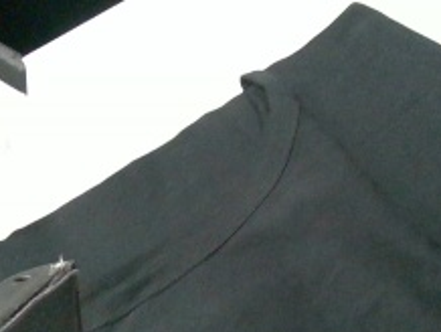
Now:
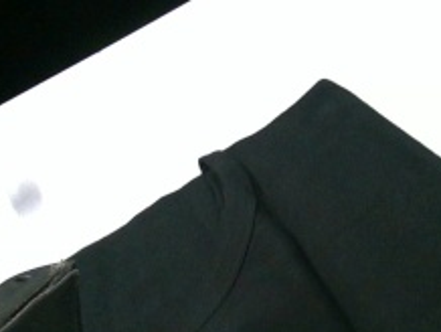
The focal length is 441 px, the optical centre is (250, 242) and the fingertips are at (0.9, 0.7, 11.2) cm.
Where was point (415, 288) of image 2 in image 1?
out of view
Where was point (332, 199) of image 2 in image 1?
[369, 103]
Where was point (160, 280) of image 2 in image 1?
[210, 180]
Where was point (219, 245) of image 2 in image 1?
[264, 148]
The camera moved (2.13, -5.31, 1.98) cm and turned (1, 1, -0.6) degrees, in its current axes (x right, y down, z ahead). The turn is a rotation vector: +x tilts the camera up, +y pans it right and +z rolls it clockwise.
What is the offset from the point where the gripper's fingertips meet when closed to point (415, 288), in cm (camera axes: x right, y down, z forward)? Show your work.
In image 1: out of view, so can't triangulate
Depth ≈ 20.3 cm
Right of the camera = (x - centre x) · depth / focal length = (415 - 250) · 20.3 / 441 = 7.6 cm
Down from the camera = (y - centre y) · depth / focal length = (288 - 242) · 20.3 / 441 = 2.1 cm
From the fingertips = (right, down, depth) - fingertips = (7.6, 2.1, 20.3) - (0.9, 0.7, 11.2) = (6.7, 1.4, 9.1) cm
Would closing now pinch that exact spot? no
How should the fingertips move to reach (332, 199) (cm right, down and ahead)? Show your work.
In image 1: (369, 103)
Lens distortion: small
With the camera's turn undone = (369, 103) rotated by (-1, -1, 0.6) degrees = (362, 113)
Parallax in y = 113 - 199 = -86 px
Pixels from centre = 113 - 242 = -129 px
Depth = (focal length · move down - pixels from centre · move ahead) / parallax = (441 · (-5.31) - (-129) · 1.98) / (-86) = (-2341.71 - (-255.42)) / (-86) = -2086.29 / (-86) = 24.3 cm
Right of the camera = (x - centre x) · depth / focal length = (332 - 250) · 24.3 / 441 = 4.5 cm
Down from the camera = (y - centre y) · depth / focal length = (199 - 242) · 24.3 / 441 = -2.4 cm
From the fingertips = (right, down, depth) - fingertips = (4.5, -2.4, 24.3) - (0.9, 0.7, 11.2) = (3.6, -3.1, 13.1) cm
Would closing now pinch that exact spot? no
